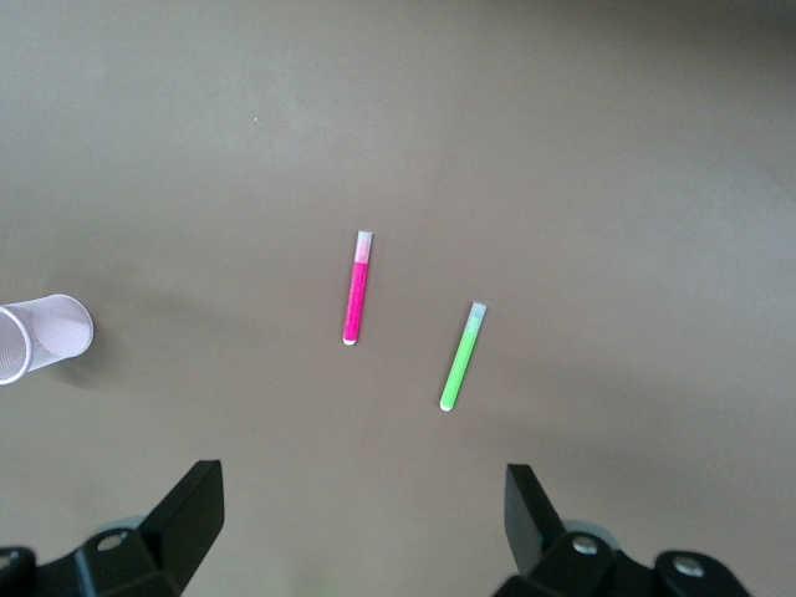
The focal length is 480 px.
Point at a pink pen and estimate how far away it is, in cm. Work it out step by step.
Position in the image: (363, 239)
Edge pixels: (349, 345), (365, 232)
Apparent span = √((365 − 349)² + (345 − 232)²) = 114 px
Real span ≈ 13.4 cm
Distance from the camera = focal length × real span ÷ apparent span = 480 × 13.4 ÷ 114 = 56.4 cm
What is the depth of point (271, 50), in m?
0.529
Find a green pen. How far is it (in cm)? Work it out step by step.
Position in the image: (476, 314)
Edge pixels: (444, 410), (480, 303)
Apparent span = √((480 − 444)² + (410 − 303)²) = 113 px
Real span ≈ 13.3 cm
Distance from the camera = focal length × real span ÷ apparent span = 480 × 13.3 ÷ 113 = 56.5 cm
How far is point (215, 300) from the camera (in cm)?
58.2
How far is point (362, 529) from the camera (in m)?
0.609
